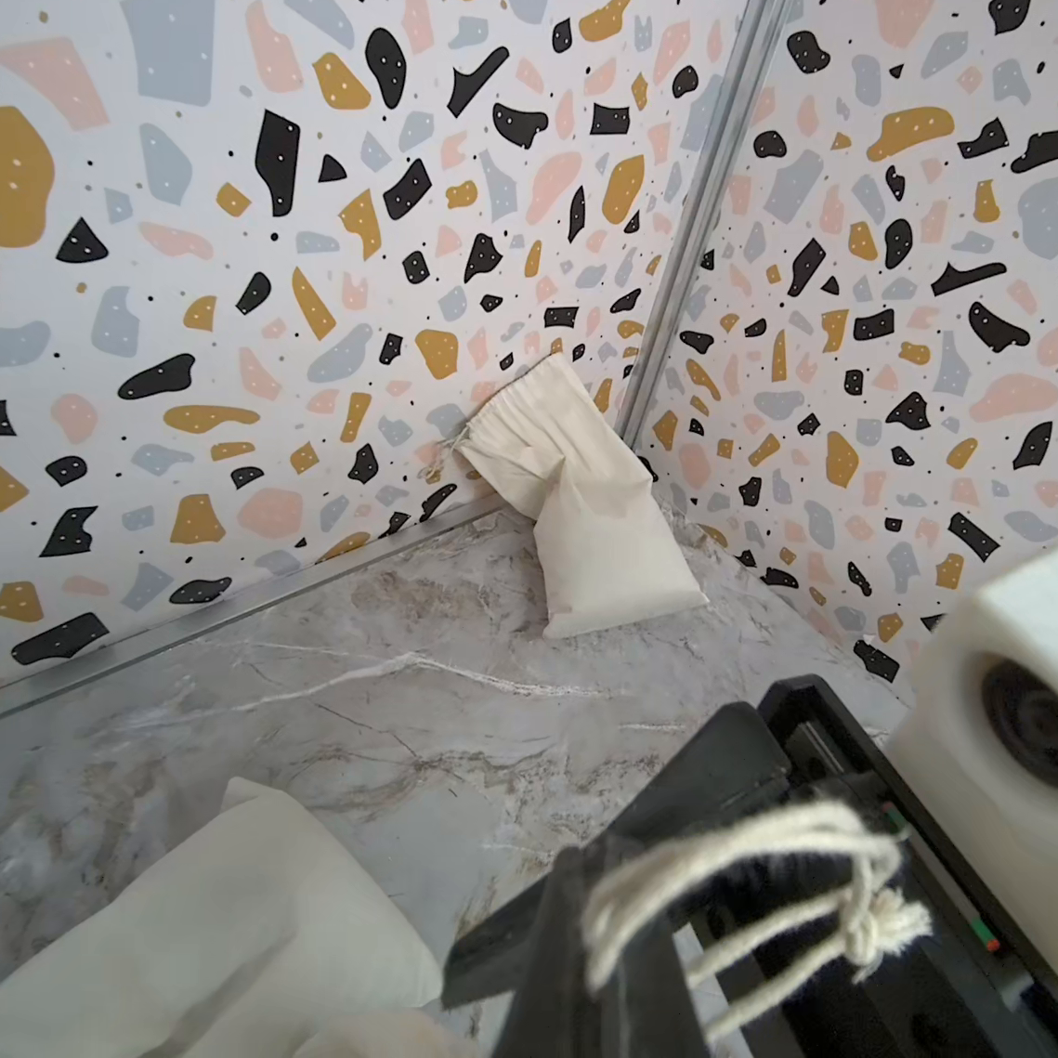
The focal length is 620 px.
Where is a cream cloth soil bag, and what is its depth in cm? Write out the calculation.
Pixel: (537, 440)
Endpoints: (515, 382), (629, 623)
Apparent span = sqrt((629 - 515)**2 + (623 - 382)**2) = 267 px
Real span ~ 27.6 cm
Depth = focal length * real span / apparent span = 620 * 27.6 / 267 = 64.1 cm
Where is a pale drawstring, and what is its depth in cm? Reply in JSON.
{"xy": [636, 893], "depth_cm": 7.7}
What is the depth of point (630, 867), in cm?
8.3
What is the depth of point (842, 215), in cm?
66.1
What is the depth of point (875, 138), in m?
0.622
